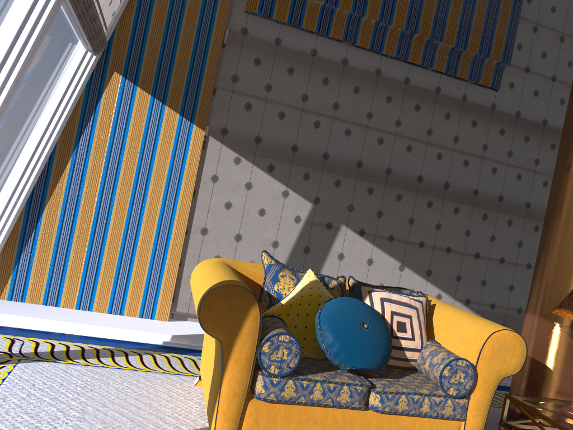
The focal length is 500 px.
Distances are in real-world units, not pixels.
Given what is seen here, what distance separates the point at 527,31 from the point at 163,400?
4.94 meters

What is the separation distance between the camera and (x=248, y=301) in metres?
2.37

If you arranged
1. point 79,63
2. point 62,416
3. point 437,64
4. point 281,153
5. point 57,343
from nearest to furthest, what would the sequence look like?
point 62,416
point 57,343
point 79,63
point 281,153
point 437,64

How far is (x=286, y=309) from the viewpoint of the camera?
2780 millimetres

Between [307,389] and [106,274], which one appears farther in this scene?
[106,274]

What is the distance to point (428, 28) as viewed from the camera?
4704mm

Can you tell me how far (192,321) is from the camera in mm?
4498

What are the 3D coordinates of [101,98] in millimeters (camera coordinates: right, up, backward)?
(-1613, 1002, -4080)

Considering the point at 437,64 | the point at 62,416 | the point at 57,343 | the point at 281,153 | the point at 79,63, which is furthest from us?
the point at 437,64

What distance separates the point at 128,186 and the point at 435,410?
2950mm

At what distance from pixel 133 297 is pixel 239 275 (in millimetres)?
1536

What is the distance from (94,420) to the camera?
2.47 metres

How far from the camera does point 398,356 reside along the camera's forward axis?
2.88 m

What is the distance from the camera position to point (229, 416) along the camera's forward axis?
7.77 ft

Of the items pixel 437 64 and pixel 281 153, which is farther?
pixel 437 64

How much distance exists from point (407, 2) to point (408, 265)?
251 centimetres

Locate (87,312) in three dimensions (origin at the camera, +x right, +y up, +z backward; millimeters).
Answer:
(-1741, -761, -4113)

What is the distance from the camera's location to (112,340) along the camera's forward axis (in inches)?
150

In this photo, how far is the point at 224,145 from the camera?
440 cm

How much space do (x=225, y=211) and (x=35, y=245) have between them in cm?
156

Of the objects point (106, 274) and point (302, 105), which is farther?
point (302, 105)

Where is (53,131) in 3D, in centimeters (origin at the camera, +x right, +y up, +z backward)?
(-192, 70, -392)

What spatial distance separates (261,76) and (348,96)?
0.84 meters
